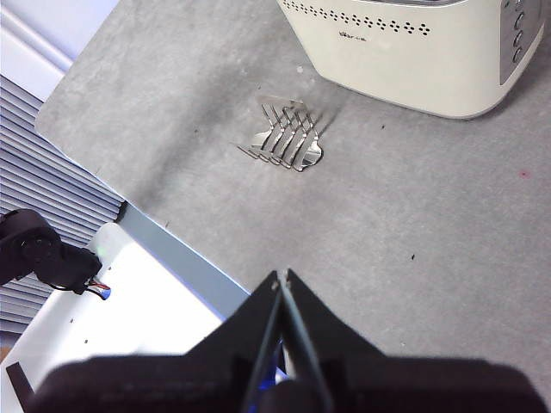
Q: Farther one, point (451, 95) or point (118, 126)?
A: Point (118, 126)
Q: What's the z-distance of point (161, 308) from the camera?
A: 21.6 inches
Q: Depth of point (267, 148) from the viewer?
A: 21.1 inches
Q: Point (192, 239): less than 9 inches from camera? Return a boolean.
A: False
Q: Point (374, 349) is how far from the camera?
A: 3.2 inches
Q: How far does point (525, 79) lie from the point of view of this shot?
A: 16.3 inches
